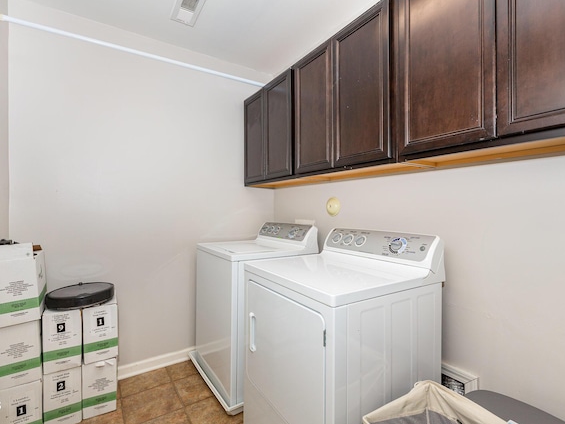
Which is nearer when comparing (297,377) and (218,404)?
(297,377)

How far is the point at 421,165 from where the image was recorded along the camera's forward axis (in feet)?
4.64

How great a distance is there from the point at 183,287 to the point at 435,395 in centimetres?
198

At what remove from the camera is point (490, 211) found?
48.9 inches

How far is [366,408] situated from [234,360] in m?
0.95

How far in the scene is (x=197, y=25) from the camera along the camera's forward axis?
208 centimetres

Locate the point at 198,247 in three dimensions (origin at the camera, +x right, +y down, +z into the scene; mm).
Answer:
(-690, 292, 2305)

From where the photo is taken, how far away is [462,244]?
135 centimetres

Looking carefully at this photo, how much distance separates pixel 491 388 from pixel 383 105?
4.58ft

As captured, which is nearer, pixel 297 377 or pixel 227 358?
pixel 297 377

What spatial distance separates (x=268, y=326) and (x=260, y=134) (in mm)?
1603

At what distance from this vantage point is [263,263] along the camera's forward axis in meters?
1.57

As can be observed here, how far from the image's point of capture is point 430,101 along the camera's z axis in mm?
1145

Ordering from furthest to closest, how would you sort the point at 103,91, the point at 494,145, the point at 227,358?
the point at 103,91, the point at 227,358, the point at 494,145

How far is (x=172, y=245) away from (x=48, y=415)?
1.24 meters

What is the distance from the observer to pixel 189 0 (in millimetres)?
1831

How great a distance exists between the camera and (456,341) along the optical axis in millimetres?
1380

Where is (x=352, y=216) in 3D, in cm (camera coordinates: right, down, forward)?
(50, 3, 196)

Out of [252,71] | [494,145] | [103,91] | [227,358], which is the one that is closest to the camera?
[494,145]

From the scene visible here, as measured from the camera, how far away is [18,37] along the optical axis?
73.2 inches

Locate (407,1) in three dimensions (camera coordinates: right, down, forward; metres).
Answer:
(0.55, -0.93, 1.22)

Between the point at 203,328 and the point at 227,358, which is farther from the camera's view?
the point at 203,328

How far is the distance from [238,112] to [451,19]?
1943 millimetres
